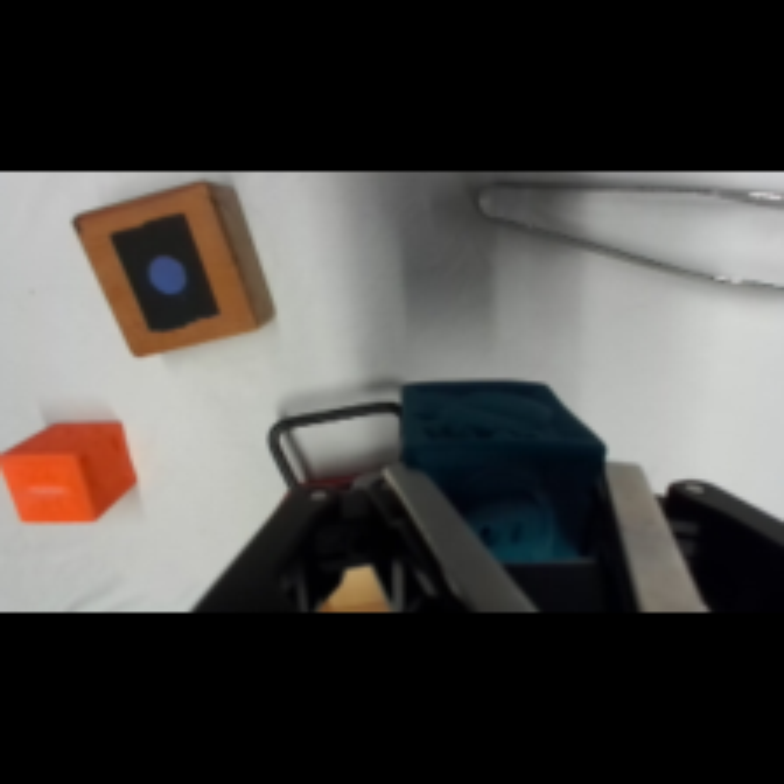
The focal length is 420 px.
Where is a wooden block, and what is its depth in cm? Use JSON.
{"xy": [211, 288], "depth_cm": 25.7}
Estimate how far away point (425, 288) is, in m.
0.287
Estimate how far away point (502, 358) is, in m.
0.300
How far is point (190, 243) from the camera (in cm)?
24.8
